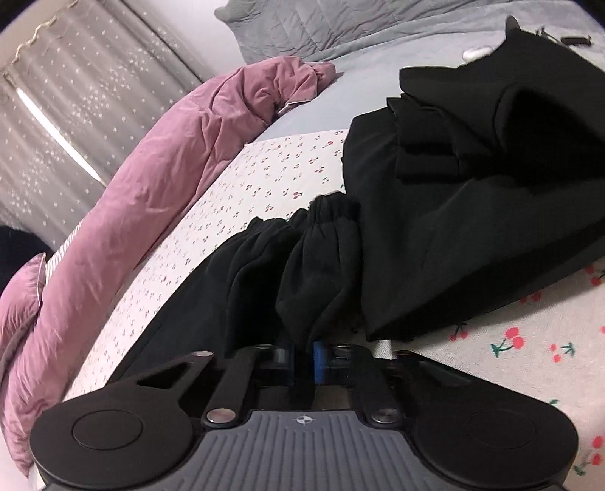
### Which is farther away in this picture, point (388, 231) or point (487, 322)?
Point (388, 231).

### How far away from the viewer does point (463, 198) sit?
Roughly 5 inches.

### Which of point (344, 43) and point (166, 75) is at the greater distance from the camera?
Point (166, 75).

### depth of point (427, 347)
Roughly 5 inches.

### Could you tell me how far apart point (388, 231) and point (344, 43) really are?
Roughly 36 inches.

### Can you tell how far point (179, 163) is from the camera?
Roughly 22 inches.

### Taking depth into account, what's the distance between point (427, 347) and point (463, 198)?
Roughly 3 inches.

